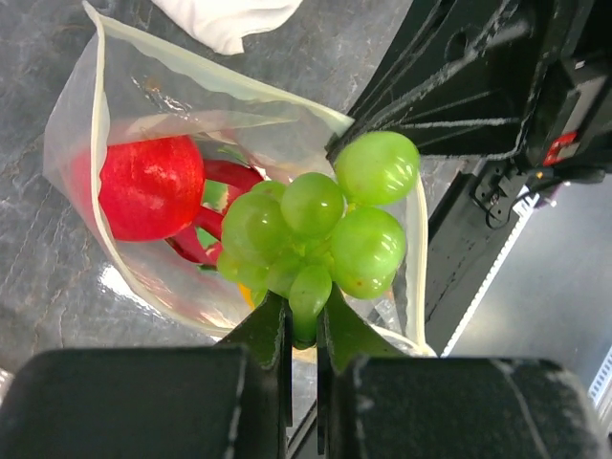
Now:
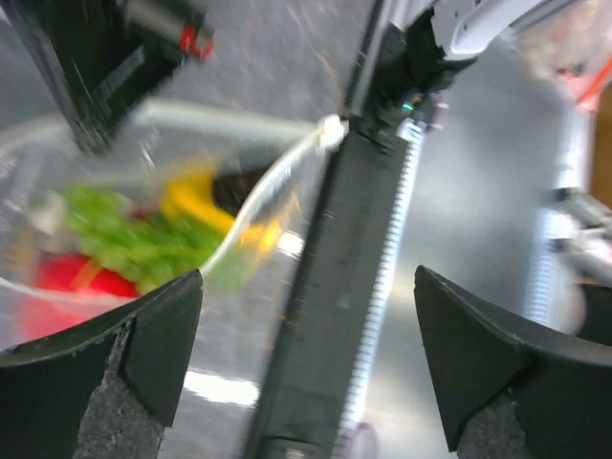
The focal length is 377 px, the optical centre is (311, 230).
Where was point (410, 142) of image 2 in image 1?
[520, 216]
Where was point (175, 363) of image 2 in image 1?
on the gripper
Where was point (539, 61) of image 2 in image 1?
out of view
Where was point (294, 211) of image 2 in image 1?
hidden
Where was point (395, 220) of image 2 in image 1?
[476, 292]
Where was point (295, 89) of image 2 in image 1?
hidden
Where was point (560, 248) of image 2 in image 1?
out of view
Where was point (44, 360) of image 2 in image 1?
on the gripper
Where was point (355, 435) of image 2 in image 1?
out of view
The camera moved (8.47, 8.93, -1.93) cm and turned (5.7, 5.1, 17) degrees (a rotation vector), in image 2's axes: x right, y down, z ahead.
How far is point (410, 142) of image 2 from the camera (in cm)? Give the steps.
Same point in image 1: (520, 216)
Lens distortion: small
Without the rotation = (520, 216) rotated by (-5.7, -5.1, -17) degrees = (470, 200)
Parallax in x = 470 - 410 = 60 px
Pixels from centre = 470 - 311 = 159 px
Depth = (focal length × move right - pixels from centre × move ahead) / parallax = (377 × 8.47 - 159 × (-1.93)) / 60 = (3193.19 - (-306.87)) / 60 = 3500.06 / 60 = 58.3 cm
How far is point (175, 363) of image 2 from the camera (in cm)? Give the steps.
Same point in image 1: it moves with the camera, so can't triangulate
Estimated depth ≈ 11.9 cm
